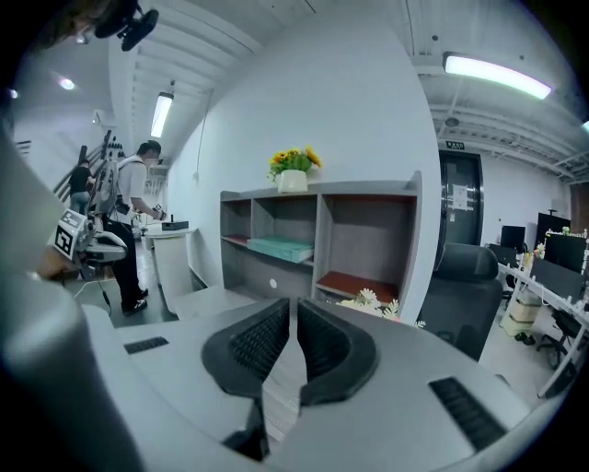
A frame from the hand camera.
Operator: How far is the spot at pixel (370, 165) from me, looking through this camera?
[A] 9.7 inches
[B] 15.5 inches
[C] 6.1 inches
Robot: B
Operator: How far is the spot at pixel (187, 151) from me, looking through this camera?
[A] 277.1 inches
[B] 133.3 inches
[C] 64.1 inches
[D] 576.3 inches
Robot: C
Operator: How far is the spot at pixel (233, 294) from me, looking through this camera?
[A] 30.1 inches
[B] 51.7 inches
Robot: A
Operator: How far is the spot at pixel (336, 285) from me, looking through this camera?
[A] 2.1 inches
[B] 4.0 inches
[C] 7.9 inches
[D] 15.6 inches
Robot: D
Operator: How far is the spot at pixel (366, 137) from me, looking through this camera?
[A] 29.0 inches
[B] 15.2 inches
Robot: B
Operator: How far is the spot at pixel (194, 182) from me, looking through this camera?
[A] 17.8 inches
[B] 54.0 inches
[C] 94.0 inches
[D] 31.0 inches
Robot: B
